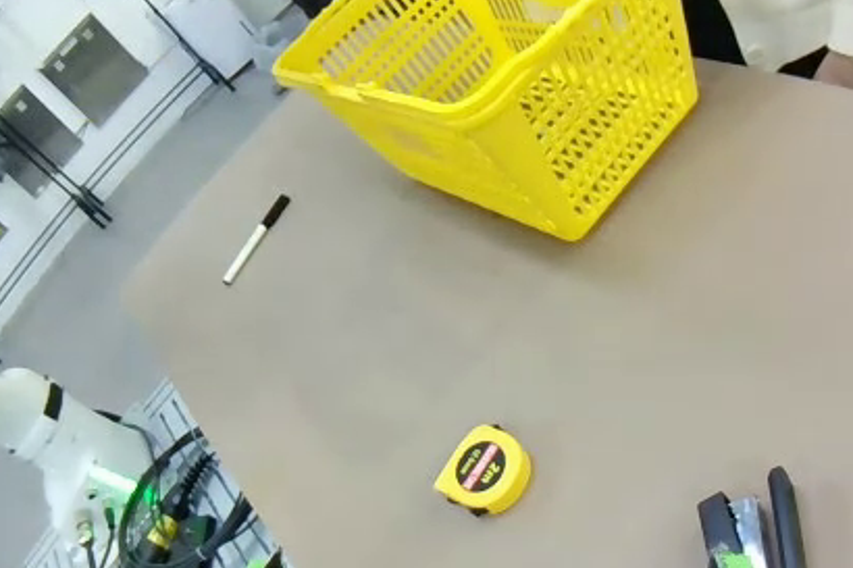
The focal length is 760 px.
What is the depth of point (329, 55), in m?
0.736
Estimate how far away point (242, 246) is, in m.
0.928
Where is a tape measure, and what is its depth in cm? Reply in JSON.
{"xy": [485, 475], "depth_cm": 51.7}
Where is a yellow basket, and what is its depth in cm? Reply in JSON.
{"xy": [523, 78], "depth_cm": 47.0}
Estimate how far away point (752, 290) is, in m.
0.513
